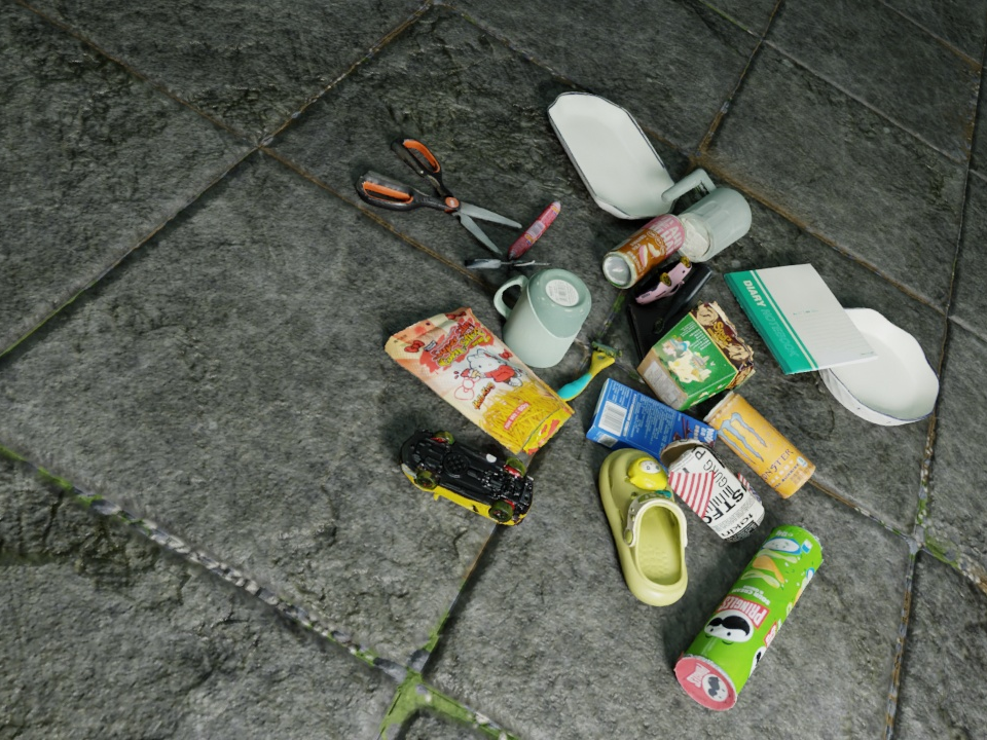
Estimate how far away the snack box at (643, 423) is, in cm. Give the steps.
Edges: (600, 391), (712, 443)
True size ~ 15.2 cm
Apparent size = sqrt((712 - 600)**2 + (443 - 391)**2) = 123 px
Focal length ~ 940 px
Distance from the camera = focal length * true size / apparent size = 940 * 15.2 / 123 = 116.2 cm
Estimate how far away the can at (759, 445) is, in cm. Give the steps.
Edges: (716, 404), (802, 485)
True size ~ 15.1 cm
Apparent size = sqrt((802 - 716)**2 + (485 - 404)**2) = 118 px
Distance from the camera = focal length * true size / apparent size = 940 * 15.1 / 118 = 120.3 cm
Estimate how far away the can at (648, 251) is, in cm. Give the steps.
Edges: (607, 279), (680, 222)
True size ~ 13.2 cm
Apparent size = sqrt((680 - 607)**2 + (279 - 222)**2) = 93 px
Distance from the camera = focal length * true size / apparent size = 940 * 13.2 / 93 = 133.4 cm
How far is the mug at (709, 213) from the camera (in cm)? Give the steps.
Edges: (679, 251), (748, 203)
True size ~ 12.6 cm
Apparent size = sqrt((748 - 679)**2 + (251 - 203)**2) = 84 px
Distance from the camera = focal length * true size / apparent size = 940 * 12.6 / 84 = 141.0 cm
